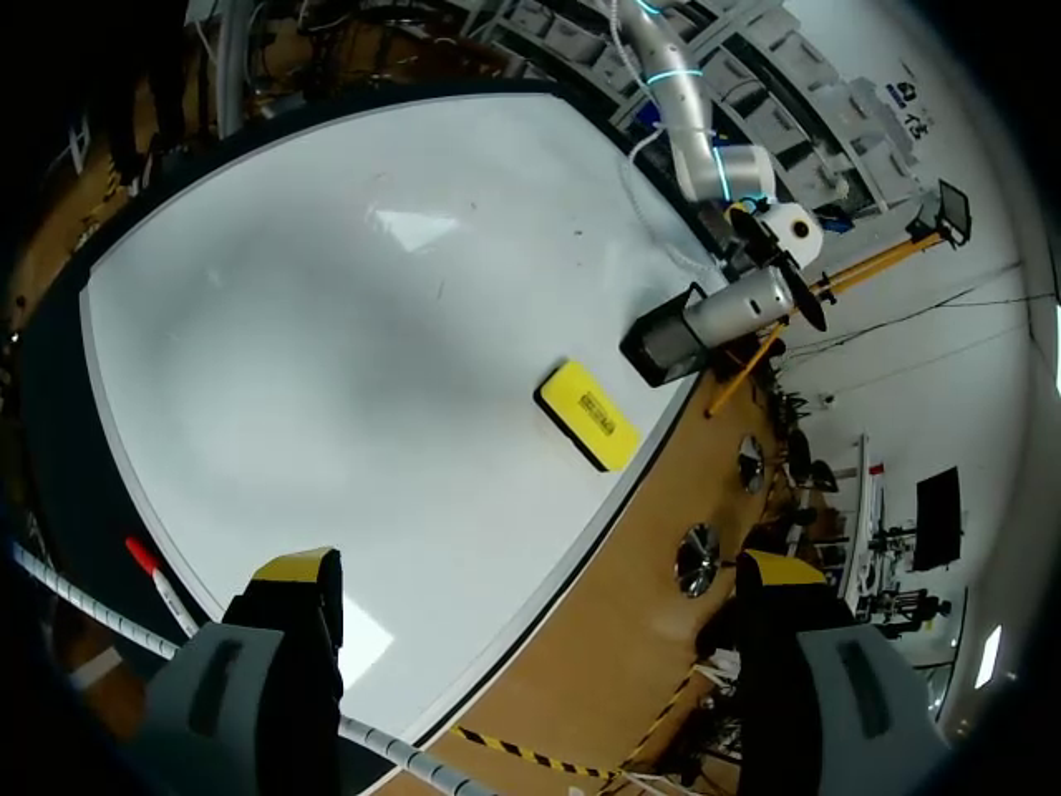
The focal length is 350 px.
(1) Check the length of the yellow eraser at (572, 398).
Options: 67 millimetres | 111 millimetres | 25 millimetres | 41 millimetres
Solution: 111 millimetres
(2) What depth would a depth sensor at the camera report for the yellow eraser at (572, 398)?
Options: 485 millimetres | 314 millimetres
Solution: 314 millimetres
